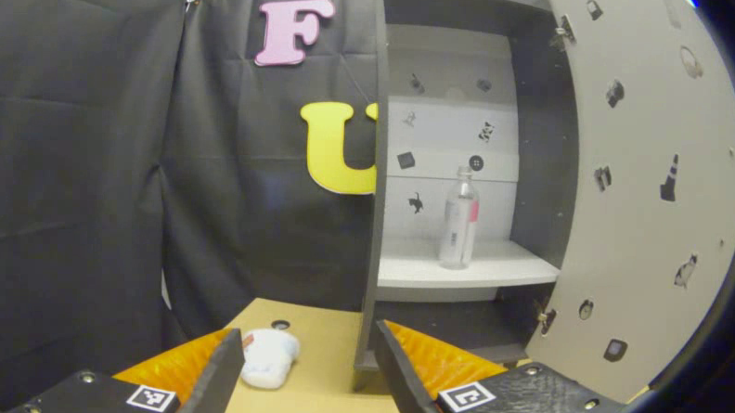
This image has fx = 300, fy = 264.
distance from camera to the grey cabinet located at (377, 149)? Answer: 42.6 cm
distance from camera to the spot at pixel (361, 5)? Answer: 88.7 cm
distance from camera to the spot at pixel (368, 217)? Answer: 90.6 cm
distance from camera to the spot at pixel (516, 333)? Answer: 58.8 cm
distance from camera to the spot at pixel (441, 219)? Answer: 74.7 cm
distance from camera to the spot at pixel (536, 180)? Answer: 62.4 cm
